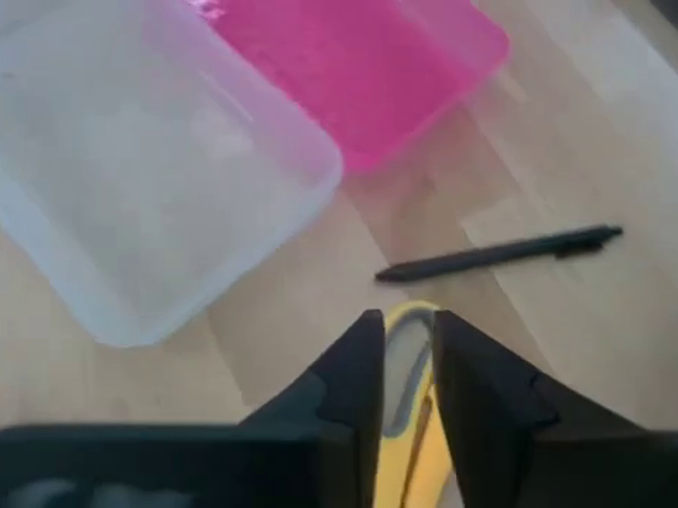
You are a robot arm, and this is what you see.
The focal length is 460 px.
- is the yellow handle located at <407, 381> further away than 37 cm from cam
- no
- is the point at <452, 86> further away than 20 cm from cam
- yes
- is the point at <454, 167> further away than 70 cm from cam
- no
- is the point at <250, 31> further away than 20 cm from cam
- yes
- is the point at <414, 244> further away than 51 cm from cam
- no
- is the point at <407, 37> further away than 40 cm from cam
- no
